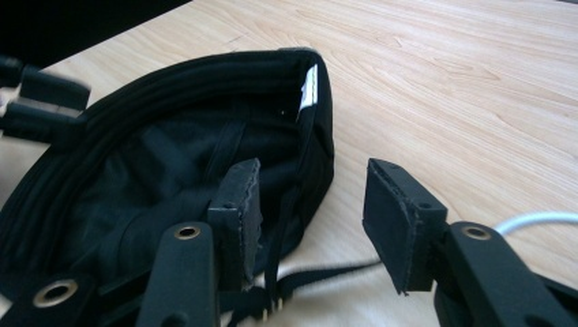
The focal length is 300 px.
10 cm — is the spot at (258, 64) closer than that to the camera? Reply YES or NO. NO.
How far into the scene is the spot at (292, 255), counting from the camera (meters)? 0.18 m, roughly.
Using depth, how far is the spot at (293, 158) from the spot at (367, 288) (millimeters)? It's about 97 mm.
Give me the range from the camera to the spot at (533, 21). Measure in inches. About 13 in from the camera.
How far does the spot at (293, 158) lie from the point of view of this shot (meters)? The depth is 0.21 m.
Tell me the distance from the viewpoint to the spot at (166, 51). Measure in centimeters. Roughly 35 cm.
